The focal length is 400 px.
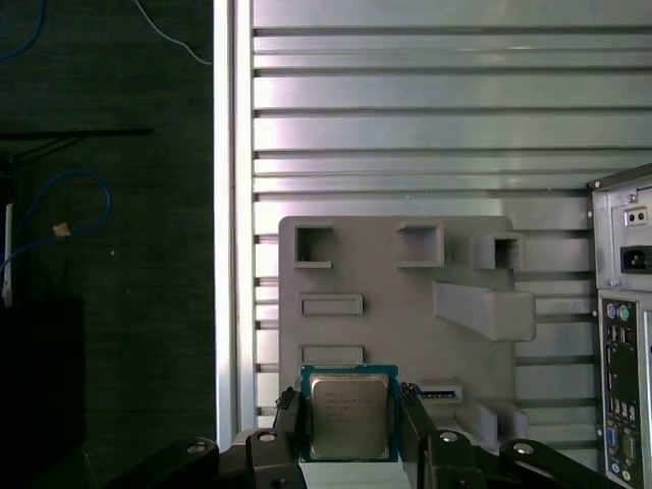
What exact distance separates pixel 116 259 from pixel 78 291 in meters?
0.15

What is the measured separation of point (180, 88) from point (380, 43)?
3.400ft

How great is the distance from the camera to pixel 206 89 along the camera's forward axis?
124.1cm

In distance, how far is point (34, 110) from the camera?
1.23 m

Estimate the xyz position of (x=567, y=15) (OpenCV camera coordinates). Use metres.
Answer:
(0.236, -0.229, 0.390)

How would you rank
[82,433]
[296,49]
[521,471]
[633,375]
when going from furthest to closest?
[82,433] > [296,49] > [633,375] > [521,471]

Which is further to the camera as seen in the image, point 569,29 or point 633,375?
point 569,29

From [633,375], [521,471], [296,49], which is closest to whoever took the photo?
[521,471]

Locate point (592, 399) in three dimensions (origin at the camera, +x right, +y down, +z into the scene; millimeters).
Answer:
(252, 142, 377)

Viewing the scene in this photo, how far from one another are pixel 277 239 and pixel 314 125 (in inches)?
4.48

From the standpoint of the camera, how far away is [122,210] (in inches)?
48.19

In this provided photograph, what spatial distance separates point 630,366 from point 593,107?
0.24m

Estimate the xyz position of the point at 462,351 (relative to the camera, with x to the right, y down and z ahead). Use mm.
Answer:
(125, 94, 370)

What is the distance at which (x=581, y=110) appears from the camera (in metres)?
0.39

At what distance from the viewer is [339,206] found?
380 mm

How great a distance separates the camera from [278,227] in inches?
14.71

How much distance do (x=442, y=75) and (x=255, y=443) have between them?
37.9 cm

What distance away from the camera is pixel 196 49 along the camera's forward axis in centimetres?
124.9

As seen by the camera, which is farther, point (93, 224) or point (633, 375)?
point (93, 224)

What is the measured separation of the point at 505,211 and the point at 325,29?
24.6cm

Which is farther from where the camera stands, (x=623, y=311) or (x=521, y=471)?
(x=623, y=311)

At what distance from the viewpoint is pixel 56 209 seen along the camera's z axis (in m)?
1.22

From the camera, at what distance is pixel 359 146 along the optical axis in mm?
382
